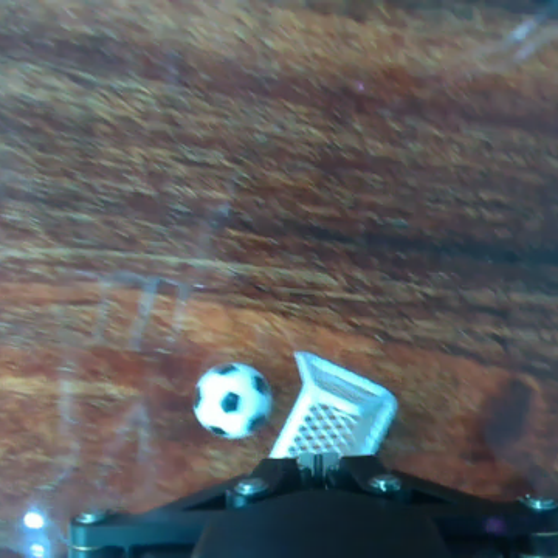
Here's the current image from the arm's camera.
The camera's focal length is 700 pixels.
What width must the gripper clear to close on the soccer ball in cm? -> About 3.5cm.
